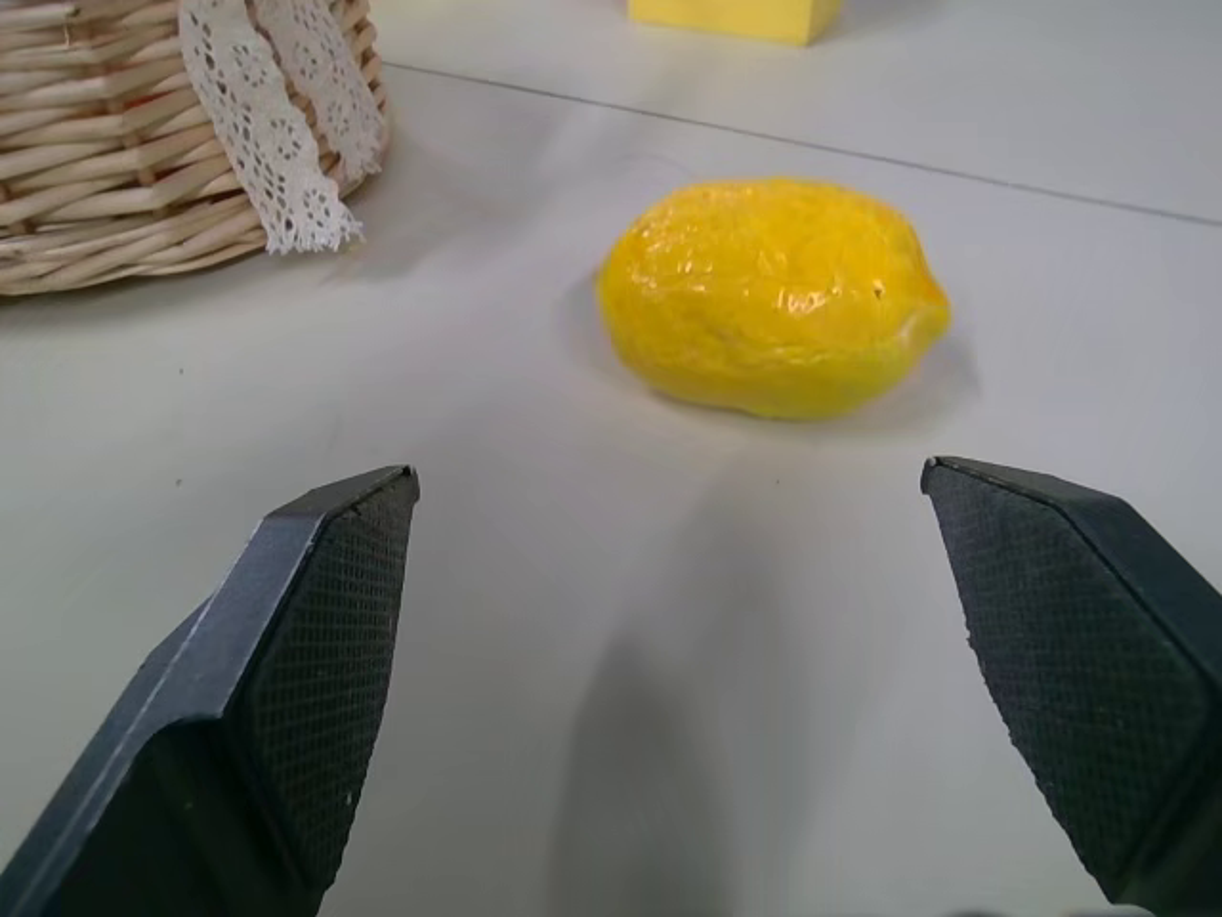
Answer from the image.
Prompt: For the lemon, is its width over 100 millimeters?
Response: No.

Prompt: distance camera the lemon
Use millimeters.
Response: Roughly 155 millimeters.

